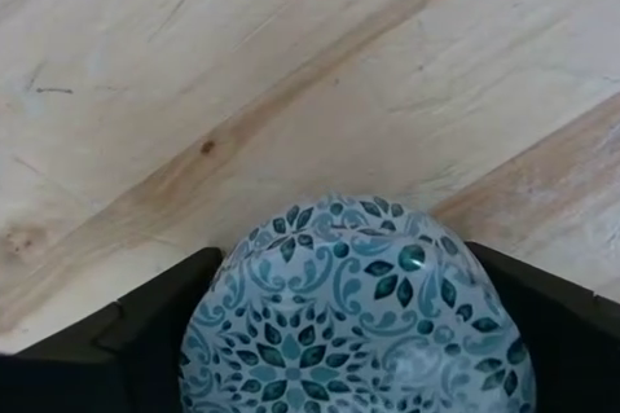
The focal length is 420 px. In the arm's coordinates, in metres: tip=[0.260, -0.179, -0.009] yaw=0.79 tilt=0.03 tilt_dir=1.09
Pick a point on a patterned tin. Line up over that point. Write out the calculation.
Patterned tin: at (351, 326)
Where the gripper would land: (334, 260)
Error right in the image ≈ -0.001 m
Error up in the image ≈ 0.007 m, after correcting for the viewing angle (in raw pixels, the point is below the landing spot)
Image right, in the arm's axes = (cos(yaw), sin(yaw)) = (cos(0.79), sin(0.79)) = (0.704, 0.710)
Image up, in the arm's axes = (-sin(yaw), cos(yaw)) = (-0.710, 0.704)
Move = error right × image right + error up × image up = -0.001 × (0.704, 0.710) + 0.007 × (-0.710, 0.704) = (-0.006, 0.004) m
Target = tip + move = (0.260, -0.179) + (-0.006, 0.004) = (0.254, -0.175) m
Length of the move = √((-0.006)² + 0.004²) = 0.007 m
Lined up already (within 0.02 m)? 0.007 < 0.02, so yes
